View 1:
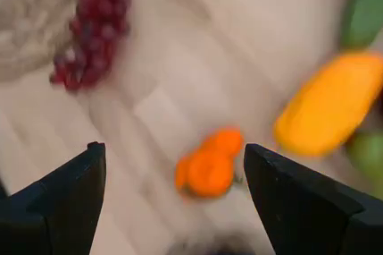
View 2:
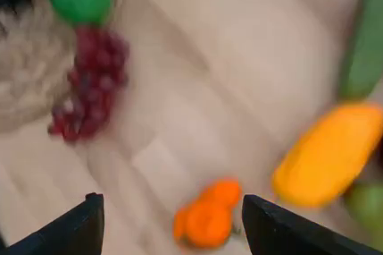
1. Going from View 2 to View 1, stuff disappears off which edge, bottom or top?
Top
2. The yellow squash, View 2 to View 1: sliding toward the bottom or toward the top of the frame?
Toward the top
